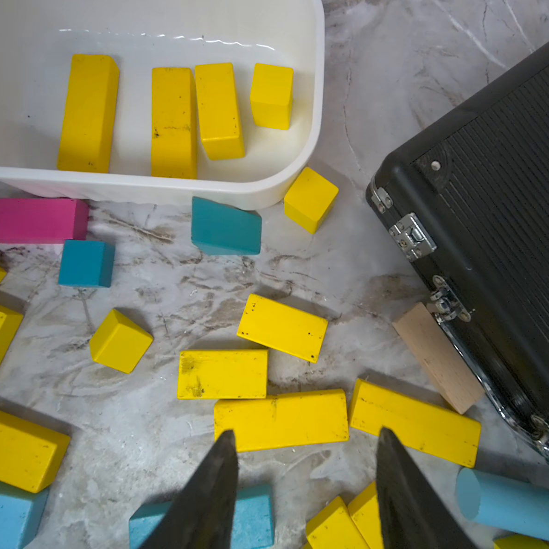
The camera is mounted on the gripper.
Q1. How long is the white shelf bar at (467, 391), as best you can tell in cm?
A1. Not found.

